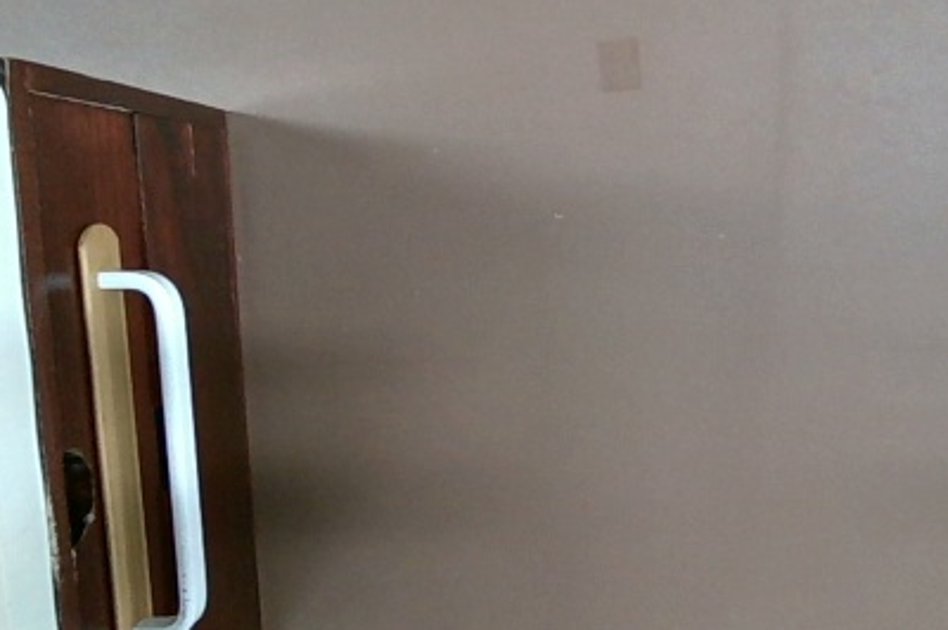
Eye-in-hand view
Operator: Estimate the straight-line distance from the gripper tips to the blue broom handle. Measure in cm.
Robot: not in frame
Operator: Where is the smooth white loop handle at <178, 460> left-right relative to the gripper fingers, and how far in cm?
Robot: left by 17.2 cm
